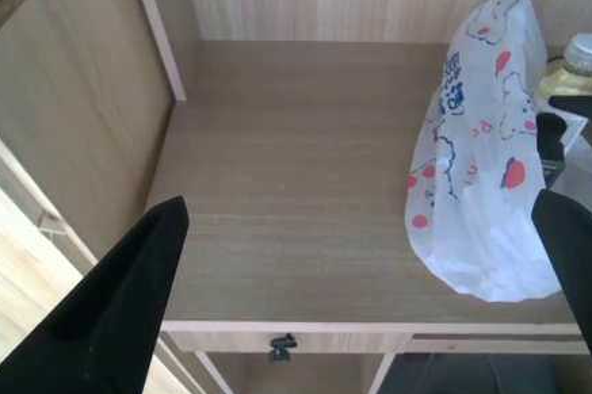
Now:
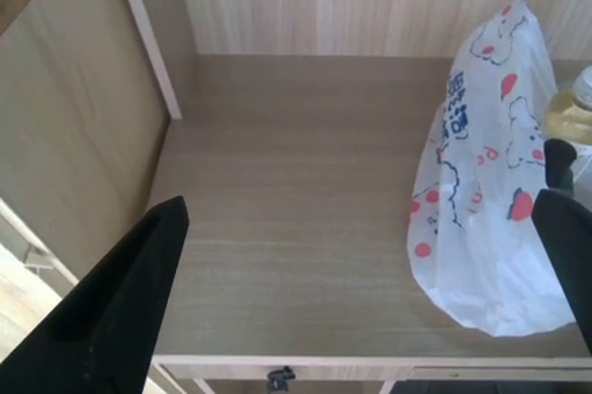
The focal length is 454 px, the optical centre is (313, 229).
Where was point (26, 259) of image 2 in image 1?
[40, 223]
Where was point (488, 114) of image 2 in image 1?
[483, 90]
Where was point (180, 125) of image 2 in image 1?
[185, 106]
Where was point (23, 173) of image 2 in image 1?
[39, 140]
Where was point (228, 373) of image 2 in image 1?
[231, 343]
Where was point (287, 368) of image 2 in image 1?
[289, 336]
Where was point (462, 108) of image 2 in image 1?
[458, 86]
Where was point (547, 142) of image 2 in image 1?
[539, 114]
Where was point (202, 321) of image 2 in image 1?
[207, 289]
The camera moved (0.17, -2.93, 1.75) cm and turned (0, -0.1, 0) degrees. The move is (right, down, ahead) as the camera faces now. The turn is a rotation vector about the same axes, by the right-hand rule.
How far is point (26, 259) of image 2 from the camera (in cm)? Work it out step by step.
In image 1: (40, 223)
Lens distortion: small
Corrected for the turn = (40, 223) rotated by (0, 0.1, 0) degrees = (41, 223)
Disparity in y = 223 − 259 = -36 px
Pixels from centre = 223 − 229 = -6 px
Depth = (focal length × move down − pixels from centre × move ahead) / disparity = (454 × (-2.93) − (-6) × 1.75) / (-36) = (-1330.22 − (-10.5)) / (-36) = -1319.72 / (-36) = 36.7 cm
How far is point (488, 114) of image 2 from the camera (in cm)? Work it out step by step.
In image 1: (483, 90)
Lens distortion: small
Corrected for the turn = (483, 90) rotated by (0, 0.1, 0) degrees = (484, 90)
Disparity in y = 90 − 114 = -24 px
Pixels from centre = 90 − 229 = -139 px
Depth = (focal length × move down − pixels from centre × move ahead) / disparity = (454 × (-2.93) − (-139) × 1.75) / (-24) = (-1330.22 − (-243.25)) / (-24) = -1086.97 / (-24) = 45.3 cm
